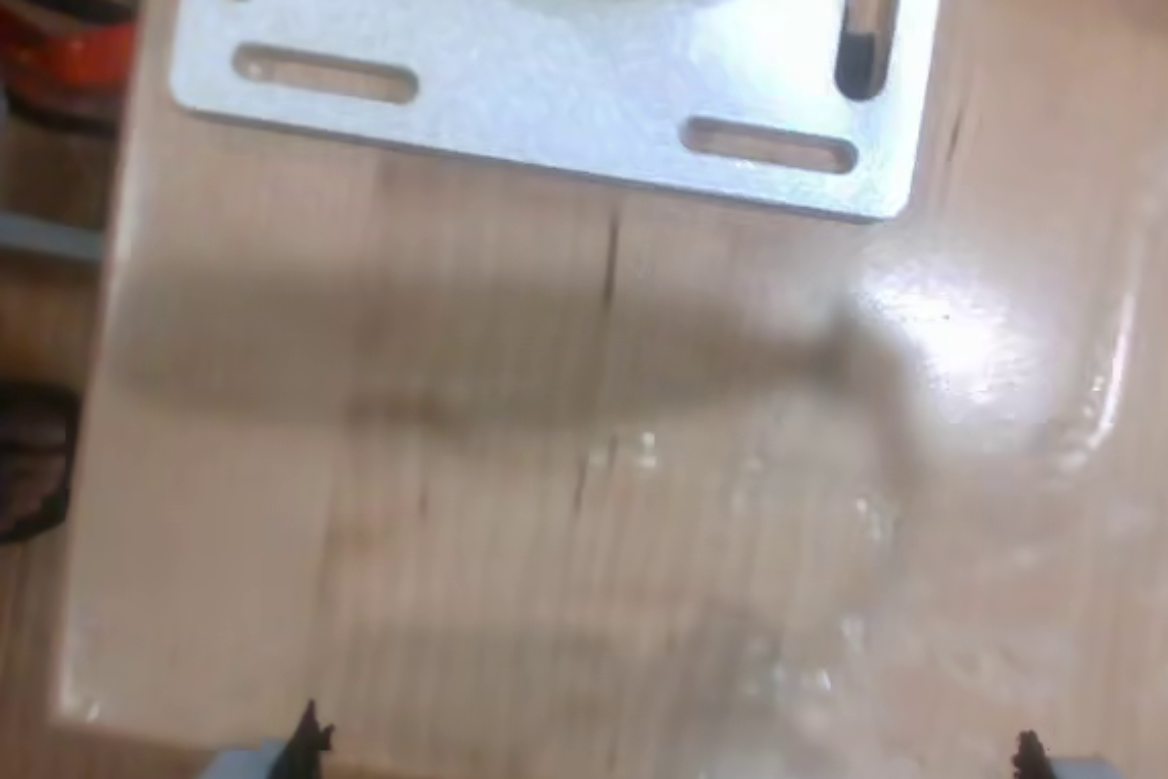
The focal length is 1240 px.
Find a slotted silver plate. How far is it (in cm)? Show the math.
Location: (553, 88)
Edge pixels: (170, 93), (925, 93)
Apparent size = 925 − 170 = 755 px
Physical size ≈ 12.2 cm
Distance = focal length × physical size / apparent size = 1240 × 12.2 / 755 = 20.0 cm
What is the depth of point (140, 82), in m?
0.203
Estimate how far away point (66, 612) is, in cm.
21.2
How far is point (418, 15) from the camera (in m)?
0.203
